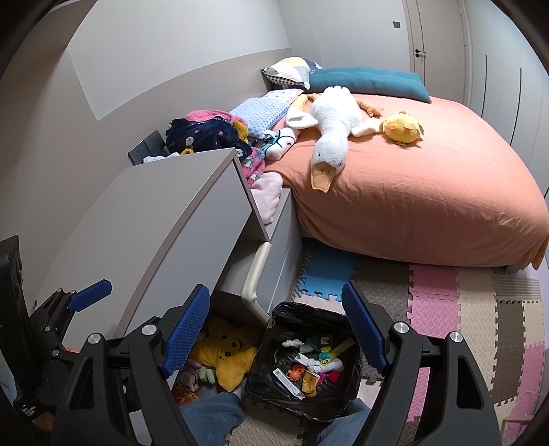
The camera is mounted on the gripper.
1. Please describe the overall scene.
The scene is a bedroom with a bed in an orange cover, on which a large white bird plush and a smaller yellow plush rest. Beside the bed is grey furniture with clothes piled nearby, and a black-lined bin holding assorted small items stands on the floor. The floor is covered with interlocking foam tiles in several colours, and black and blue gripper parts are visible in the foreground.
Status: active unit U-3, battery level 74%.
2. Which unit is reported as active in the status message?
Unit U-3.
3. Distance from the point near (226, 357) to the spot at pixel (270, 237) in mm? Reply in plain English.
The spot at pixel (270, 237) and the point near (226, 357) are 526 millimetres apart.
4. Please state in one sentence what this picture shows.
The picture shows a bedroom viewed past black and blue gripper fingers, with a bed, plush toys, grey furniture and a bin of small items on a foam-tiled floor.
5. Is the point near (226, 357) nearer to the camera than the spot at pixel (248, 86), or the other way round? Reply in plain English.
Comparing the spot at pixel (248, 86) and the point near (226, 357), the smaller distance from the camera belongs to the point near (226, 357).
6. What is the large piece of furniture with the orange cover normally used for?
Sleeping or resting.
